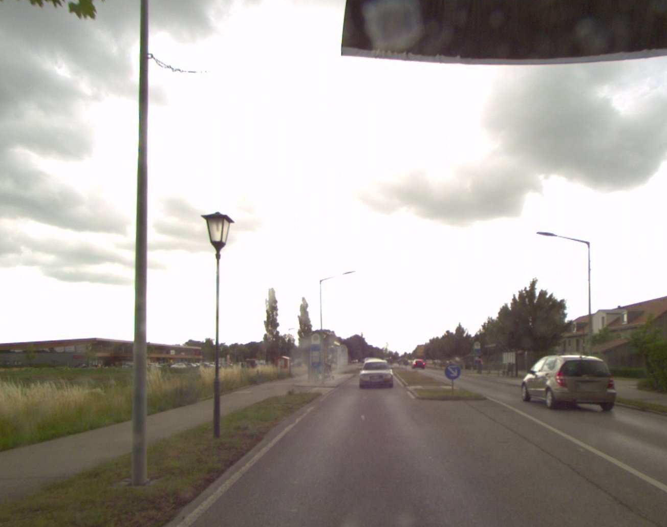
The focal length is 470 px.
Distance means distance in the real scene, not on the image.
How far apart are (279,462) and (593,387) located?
845 centimetres

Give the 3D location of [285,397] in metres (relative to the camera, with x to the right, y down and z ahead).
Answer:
(-1.96, 5.55, 18.73)

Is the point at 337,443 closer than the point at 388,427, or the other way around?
the point at 337,443

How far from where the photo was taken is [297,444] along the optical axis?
334 inches

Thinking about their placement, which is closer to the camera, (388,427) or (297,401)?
(388,427)

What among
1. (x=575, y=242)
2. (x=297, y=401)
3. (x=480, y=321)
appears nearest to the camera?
(x=297, y=401)

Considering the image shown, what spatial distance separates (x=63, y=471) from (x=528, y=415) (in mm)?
10568

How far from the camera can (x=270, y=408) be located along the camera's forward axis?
14.3 metres

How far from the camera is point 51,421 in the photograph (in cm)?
1063

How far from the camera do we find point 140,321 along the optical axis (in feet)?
19.4

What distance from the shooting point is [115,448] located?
8.80 m

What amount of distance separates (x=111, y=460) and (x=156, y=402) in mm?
8974

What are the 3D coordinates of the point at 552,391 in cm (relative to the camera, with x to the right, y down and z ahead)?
(610, 351, 1217)

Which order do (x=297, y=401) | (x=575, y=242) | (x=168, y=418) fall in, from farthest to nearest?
(x=575, y=242) → (x=297, y=401) → (x=168, y=418)

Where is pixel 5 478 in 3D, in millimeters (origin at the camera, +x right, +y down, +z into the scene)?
(-4941, 3239, 6824)

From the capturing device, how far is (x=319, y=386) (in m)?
24.9

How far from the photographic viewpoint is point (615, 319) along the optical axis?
66820mm

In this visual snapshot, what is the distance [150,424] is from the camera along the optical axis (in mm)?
12338

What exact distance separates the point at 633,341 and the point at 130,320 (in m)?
41.3

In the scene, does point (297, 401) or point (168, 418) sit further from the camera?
point (297, 401)

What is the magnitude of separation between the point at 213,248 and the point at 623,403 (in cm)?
1024

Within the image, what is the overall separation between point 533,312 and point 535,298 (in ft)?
5.49

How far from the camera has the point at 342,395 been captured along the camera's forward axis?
787 inches
